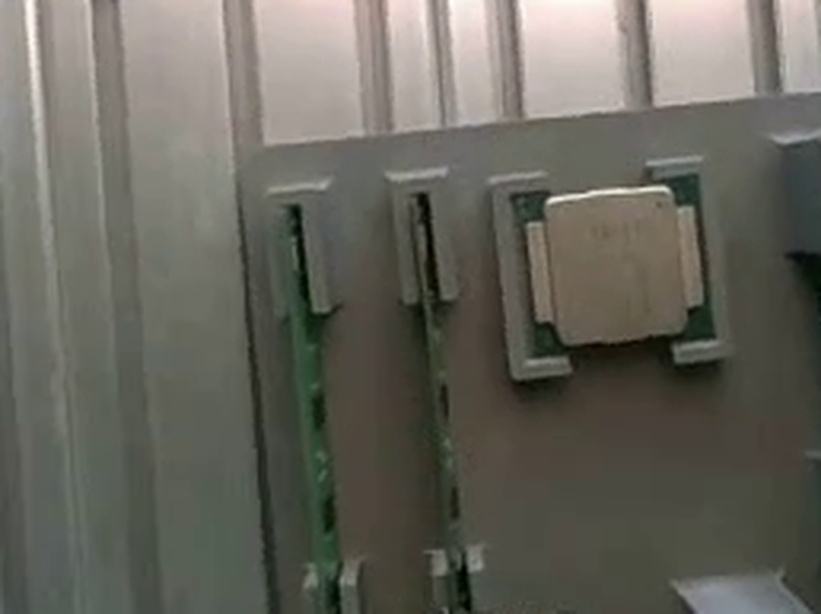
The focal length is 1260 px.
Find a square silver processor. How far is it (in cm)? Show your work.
Position in the image: (615, 249)
Edge pixels: (532, 277), (693, 255)
Apparent size = √((693 - 532)² + (277 - 255)²) = 162 px
Real size ≈ 4.7 cm
Distance from the camera = focal length · real size / apparent size = 1260 · 4.7 / 162 = 36.6 cm
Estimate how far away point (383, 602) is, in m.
0.367
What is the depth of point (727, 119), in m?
0.378
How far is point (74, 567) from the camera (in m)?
0.372
